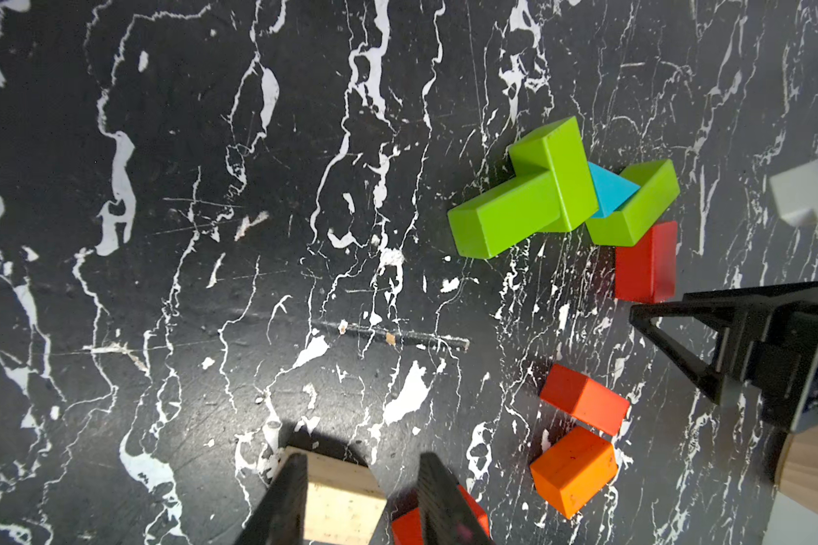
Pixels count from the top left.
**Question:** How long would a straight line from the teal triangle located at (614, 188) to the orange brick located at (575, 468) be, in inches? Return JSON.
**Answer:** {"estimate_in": 7.7}

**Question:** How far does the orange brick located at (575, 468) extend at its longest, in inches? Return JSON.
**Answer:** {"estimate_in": 2.6}

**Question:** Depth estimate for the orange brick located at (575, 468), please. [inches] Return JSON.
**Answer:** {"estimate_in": 9.9}

